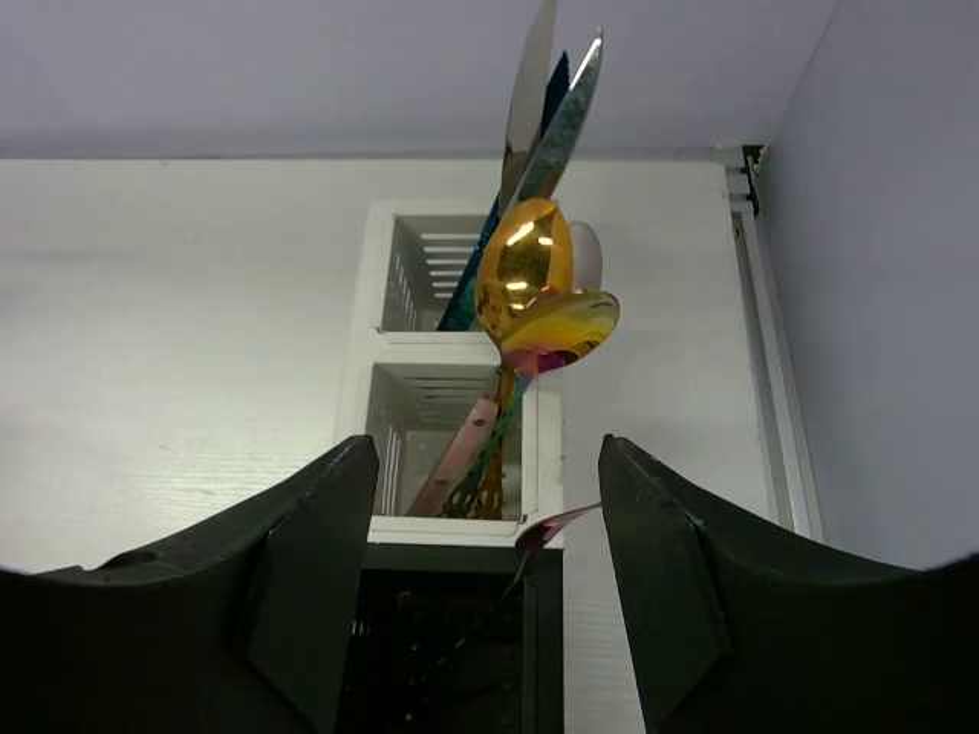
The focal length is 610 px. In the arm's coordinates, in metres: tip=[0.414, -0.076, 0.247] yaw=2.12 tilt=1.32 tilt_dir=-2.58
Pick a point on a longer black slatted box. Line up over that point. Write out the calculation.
Longer black slatted box: at (444, 643)
Where the gripper would land: (499, 539)
Offset right in the image ≈ -0.035 m
Offset up in the image ≈ -0.036 m
Image right, in the arm's axes = (cos(yaw), sin(yaw)) = (cos(2.12), sin(2.12)) = (-0.522, 0.853)
Image up, in the arm's axes = (-sin(yaw), cos(yaw)) = (-0.853, -0.522)
Move = offset right * image right + offset up * image up = -0.035 * (-0.522, 0.853) + (-0.036) * (-0.853, -0.522) = (0.049, -0.011) m
New position = tip + move = (0.414, -0.076) + (0.049, -0.011) = (0.463, -0.087) m
Distance to move = sqrt(0.049^2 + (-0.011)^2) = 0.050 m
Lined up before moving (within 0.02 m)? 0.050 >= 0.02, so no
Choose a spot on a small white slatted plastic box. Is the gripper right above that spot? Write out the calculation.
Small white slatted plastic box: at (401, 276)
Where the gripper would land: (499, 539)
Offset right in the image ≈ -0.055 m
Offset up in the image ≈ 0.151 m
Image right, in the arm's axes = (cos(yaw), sin(yaw)) = (cos(2.12), sin(2.12)) = (-0.522, 0.853)
Image up, in the arm's axes = (-sin(yaw), cos(yaw)) = (-0.853, -0.522)
Move = offset right * image right + offset up * image up = -0.055 * (-0.522, 0.853) + 0.151 * (-0.853, -0.522) = (-0.100, -0.126) m
New position = tip + move = (0.414, -0.076) + (-0.100, -0.126) = (0.314, -0.202) m
Distance to move = sqrt((-0.100)^2 + (-0.126)^2) = 0.161 m
Lined up (within 0.02 m)? 0.161 >= 0.02, so no
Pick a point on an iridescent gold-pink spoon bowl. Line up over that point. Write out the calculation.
Iridescent gold-pink spoon bowl: at (563, 320)
Where the gripper would land: (499, 539)
Offset right in the image ≈ 0.027 m
Offset up in the image ≈ 0.071 m
Image right, in the arm's axes = (cos(yaw), sin(yaw)) = (cos(2.12), sin(2.12)) = (-0.522, 0.853)
Image up, in the arm's axes = (-sin(yaw), cos(yaw)) = (-0.853, -0.522)
Move = offset right * image right + offset up * image up = 0.027 * (-0.522, 0.853) + 0.071 * (-0.853, -0.522) = (-0.075, -0.014) m
New position = tip + move = (0.414, -0.076) + (-0.075, -0.014) = (0.339, -0.090) m
Distance to move = sqrt((-0.075)^2 + (-0.014)^2) = 0.076 m
Lined up before moving (within 0.02 m)? 0.076 >= 0.02, so no
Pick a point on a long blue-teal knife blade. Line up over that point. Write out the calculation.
Long blue-teal knife blade: at (569, 115)
Where the gripper would land: (499, 539)
Offset right in the image ≈ 0.036 m
Offset up in the image ≈ 0.184 m
Image right, in the arm's axes = (cos(yaw), sin(yaw)) = (cos(2.12), sin(2.12)) = (-0.522, 0.853)
Image up, in the arm's axes = (-sin(yaw), cos(yaw)) = (-0.853, -0.522)
Move = offset right * image right + offset up * image up = 0.036 * (-0.522, 0.853) + 0.184 * (-0.853, -0.522) = (-0.176, -0.065) m
New position = tip + move = (0.414, -0.076) + (-0.176, -0.065) = (0.238, -0.141) m
Distance to move = sqrt((-0.176)^2 + (-0.065)^2) = 0.188 m
Lined up before moving (within 0.02 m)? 0.188 >= 0.02, so no
